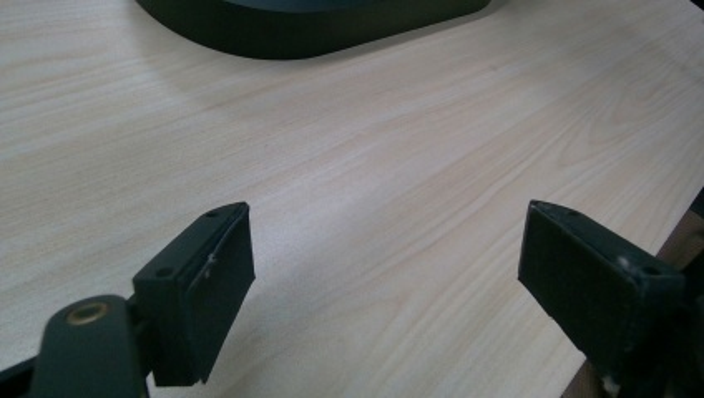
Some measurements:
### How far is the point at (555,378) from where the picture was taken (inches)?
About 5.9 in

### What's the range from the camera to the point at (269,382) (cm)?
About 12.2 cm

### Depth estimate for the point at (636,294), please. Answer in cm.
About 6.1 cm

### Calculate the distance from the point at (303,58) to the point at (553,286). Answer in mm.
About 170 mm

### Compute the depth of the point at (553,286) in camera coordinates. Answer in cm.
About 8.3 cm

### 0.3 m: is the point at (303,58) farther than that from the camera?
No

